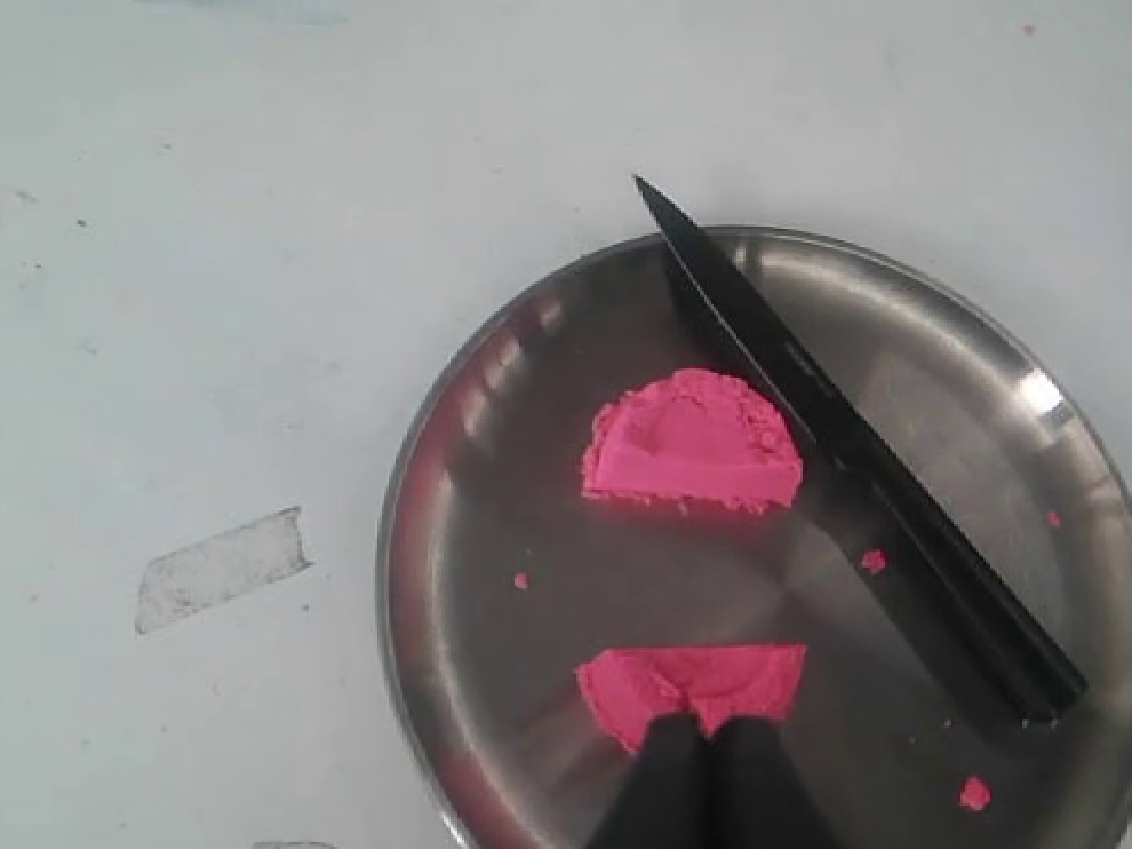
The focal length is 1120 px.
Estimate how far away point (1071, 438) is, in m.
0.410
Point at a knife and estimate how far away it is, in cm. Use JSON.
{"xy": [861, 470], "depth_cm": 38.4}
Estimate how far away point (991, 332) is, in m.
0.414
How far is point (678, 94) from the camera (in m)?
0.441
